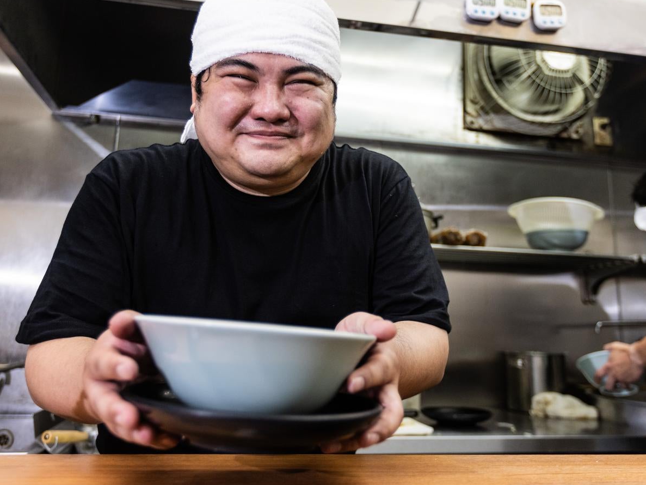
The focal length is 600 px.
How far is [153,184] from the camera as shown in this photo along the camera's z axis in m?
1.13

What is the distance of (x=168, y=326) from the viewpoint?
0.49m

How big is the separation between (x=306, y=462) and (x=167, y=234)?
53 cm

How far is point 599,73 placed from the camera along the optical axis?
2.69m

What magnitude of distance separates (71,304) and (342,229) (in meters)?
0.50

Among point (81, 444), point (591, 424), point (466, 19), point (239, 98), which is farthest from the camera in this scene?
point (591, 424)

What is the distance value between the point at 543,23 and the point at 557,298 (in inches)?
64.5

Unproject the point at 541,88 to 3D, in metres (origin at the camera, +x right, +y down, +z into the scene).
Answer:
(0.99, -0.69, 2.68)

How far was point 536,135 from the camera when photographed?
2.84 m

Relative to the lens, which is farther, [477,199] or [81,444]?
[477,199]

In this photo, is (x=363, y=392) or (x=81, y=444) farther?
(x=81, y=444)

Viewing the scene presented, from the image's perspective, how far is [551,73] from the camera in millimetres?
2623

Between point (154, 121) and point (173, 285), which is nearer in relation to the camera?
point (173, 285)

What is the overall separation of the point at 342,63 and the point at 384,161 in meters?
1.59

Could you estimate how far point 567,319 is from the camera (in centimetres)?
282

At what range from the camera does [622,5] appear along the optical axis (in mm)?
1580

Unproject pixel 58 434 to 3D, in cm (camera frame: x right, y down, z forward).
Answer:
(-75, 54, 170)

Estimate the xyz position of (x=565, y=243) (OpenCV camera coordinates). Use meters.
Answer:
(1.02, 0.00, 2.51)

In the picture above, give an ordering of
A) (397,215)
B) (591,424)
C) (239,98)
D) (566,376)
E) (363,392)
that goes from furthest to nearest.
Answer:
1. (566,376)
2. (591,424)
3. (397,215)
4. (239,98)
5. (363,392)

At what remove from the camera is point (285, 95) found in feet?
3.29

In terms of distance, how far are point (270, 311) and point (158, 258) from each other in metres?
0.23

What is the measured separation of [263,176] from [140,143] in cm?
163

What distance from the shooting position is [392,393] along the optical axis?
0.62 m
